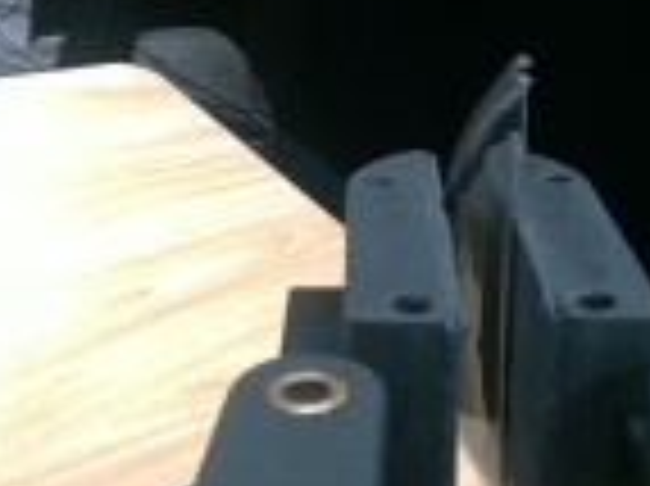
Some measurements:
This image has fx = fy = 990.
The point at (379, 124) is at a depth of 1479 mm.
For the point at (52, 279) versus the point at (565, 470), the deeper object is the point at (52, 279).
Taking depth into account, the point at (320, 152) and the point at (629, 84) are 555 mm apart.
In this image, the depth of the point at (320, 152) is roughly 1581 mm.
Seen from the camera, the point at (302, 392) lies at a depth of 73 mm.
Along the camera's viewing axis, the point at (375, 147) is 1493 mm out.
